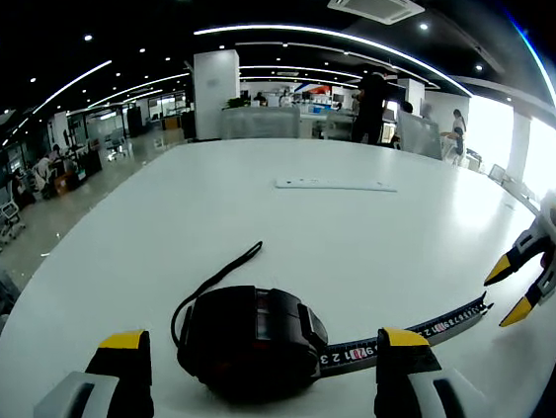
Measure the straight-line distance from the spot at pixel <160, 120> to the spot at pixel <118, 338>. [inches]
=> About 248.1 in
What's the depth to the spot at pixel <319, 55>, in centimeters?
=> About 477.7 cm
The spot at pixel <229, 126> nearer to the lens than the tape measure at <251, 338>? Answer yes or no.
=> No
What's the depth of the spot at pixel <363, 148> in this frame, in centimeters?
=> About 82.4 cm
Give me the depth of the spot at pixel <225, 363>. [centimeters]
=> About 7.4 cm
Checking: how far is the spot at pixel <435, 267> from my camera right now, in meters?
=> About 0.221 m
